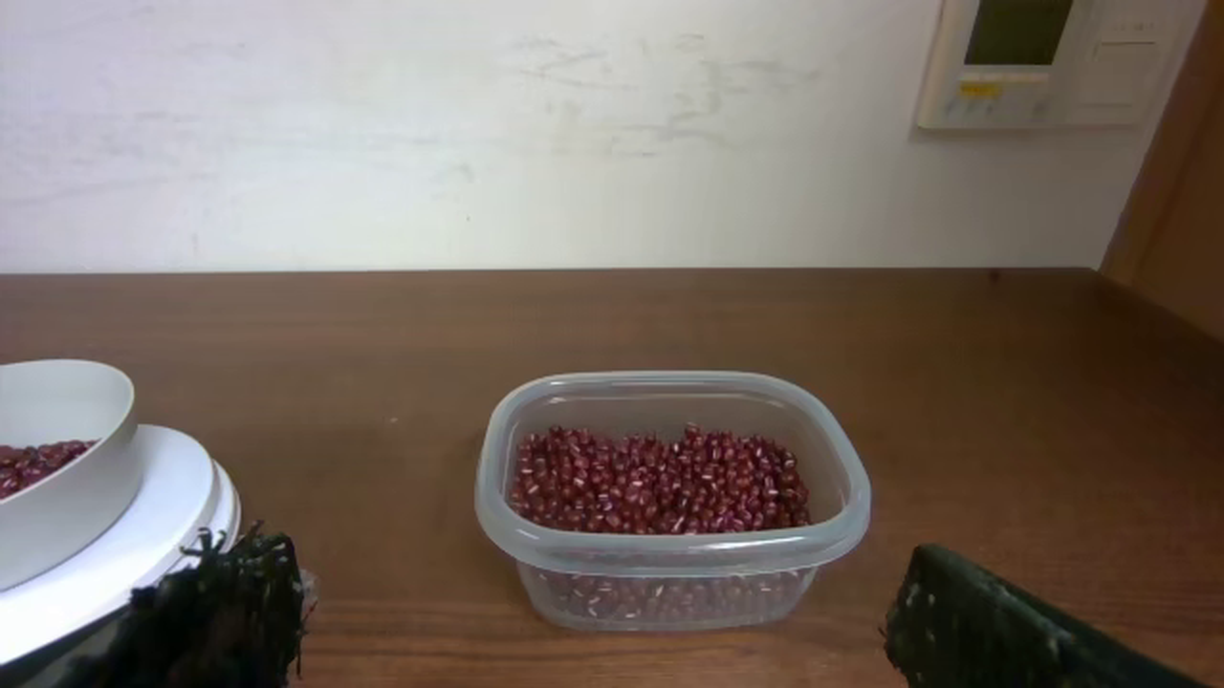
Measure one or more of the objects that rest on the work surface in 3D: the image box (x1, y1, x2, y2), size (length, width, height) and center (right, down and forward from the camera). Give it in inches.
1. clear plastic container: [476, 371, 870, 631]; [6.2, 4.6, 3.0]; [0.9, 3.1, 11.3] in

